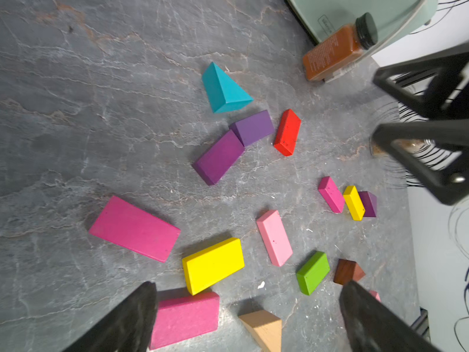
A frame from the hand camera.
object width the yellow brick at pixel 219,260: 0.033 m.
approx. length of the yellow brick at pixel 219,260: 0.061 m.
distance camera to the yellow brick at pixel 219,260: 0.197 m.
